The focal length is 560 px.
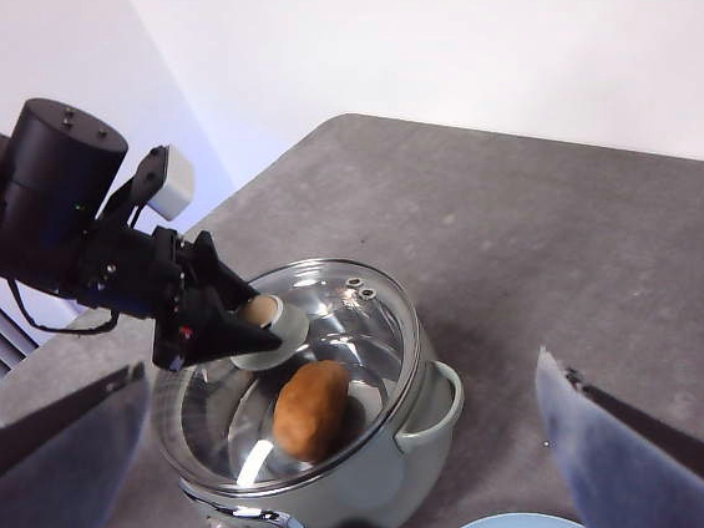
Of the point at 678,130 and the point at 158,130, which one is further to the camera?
the point at 158,130

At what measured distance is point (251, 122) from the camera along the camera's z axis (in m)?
1.398

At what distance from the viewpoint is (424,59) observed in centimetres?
88.4

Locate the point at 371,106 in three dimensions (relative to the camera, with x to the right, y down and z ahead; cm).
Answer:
(3.7, -29.3, 104.5)

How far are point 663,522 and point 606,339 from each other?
0.497 metres

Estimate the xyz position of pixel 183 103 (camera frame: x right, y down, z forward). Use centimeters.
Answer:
(-44.6, -42.5, 149.4)

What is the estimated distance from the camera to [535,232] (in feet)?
2.251

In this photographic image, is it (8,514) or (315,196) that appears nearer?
(8,514)

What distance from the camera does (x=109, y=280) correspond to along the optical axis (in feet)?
1.228

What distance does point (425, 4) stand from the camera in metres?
0.811

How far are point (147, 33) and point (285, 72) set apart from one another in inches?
18.68

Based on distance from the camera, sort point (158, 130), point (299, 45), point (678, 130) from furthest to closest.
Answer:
point (158, 130) > point (299, 45) > point (678, 130)

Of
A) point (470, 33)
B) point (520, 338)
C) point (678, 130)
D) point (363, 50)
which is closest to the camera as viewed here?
point (520, 338)

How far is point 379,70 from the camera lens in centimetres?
96.8

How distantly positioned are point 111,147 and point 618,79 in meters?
0.603

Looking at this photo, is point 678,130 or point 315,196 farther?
point 315,196

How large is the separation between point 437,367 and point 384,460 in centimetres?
8.1

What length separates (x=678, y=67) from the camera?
24.90 inches

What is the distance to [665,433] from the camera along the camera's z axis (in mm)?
98

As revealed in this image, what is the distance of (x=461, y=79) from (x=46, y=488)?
0.858 metres

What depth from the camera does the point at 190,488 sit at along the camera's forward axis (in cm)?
42.9

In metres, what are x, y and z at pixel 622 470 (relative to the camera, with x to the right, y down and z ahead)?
(0.048, 0.037, 0.100)

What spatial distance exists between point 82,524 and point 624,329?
1.790ft
